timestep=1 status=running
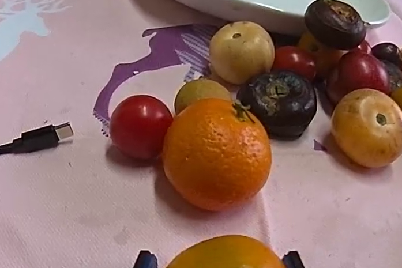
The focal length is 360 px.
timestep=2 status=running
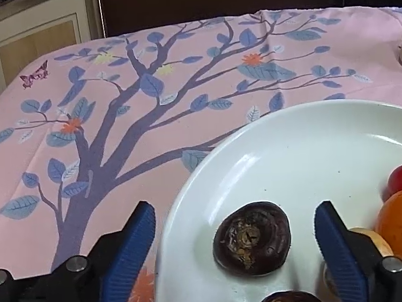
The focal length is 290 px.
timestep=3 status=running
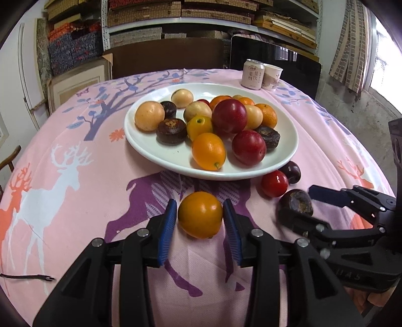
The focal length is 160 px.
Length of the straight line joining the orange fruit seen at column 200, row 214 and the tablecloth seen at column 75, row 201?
6 inches
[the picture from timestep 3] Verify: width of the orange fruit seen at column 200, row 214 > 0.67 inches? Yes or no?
yes
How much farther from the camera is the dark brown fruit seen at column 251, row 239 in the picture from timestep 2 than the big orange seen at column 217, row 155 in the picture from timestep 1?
1 inch
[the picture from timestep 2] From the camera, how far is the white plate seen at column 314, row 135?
9 inches
